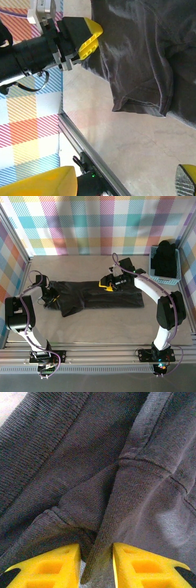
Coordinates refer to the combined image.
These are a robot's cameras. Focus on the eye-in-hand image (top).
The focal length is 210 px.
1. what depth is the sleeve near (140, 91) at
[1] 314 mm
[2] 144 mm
[1]
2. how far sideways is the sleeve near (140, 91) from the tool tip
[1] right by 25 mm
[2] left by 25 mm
[1]
